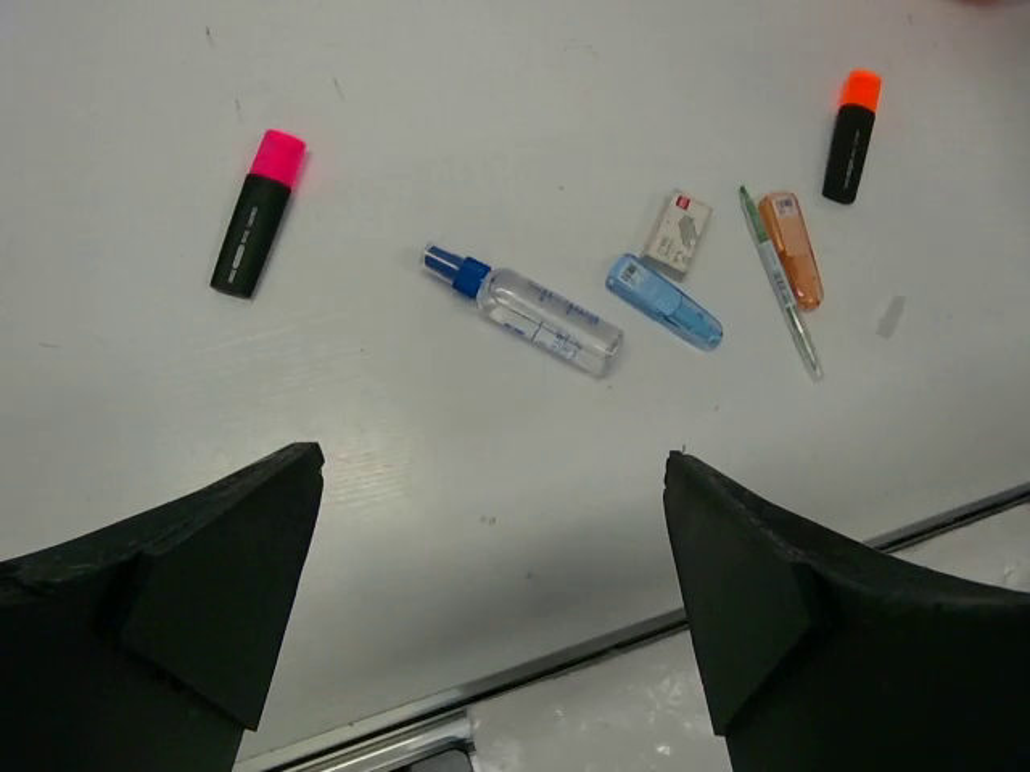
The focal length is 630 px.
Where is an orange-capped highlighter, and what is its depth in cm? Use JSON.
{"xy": [848, 135], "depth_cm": 45.4}
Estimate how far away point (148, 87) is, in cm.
38.8
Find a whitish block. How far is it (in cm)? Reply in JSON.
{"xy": [679, 232], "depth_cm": 41.1}
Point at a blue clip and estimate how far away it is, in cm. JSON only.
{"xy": [663, 301], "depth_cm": 40.4}
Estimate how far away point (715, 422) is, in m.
0.41
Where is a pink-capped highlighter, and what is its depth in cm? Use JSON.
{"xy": [258, 213], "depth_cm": 36.9}
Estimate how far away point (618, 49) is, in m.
0.45
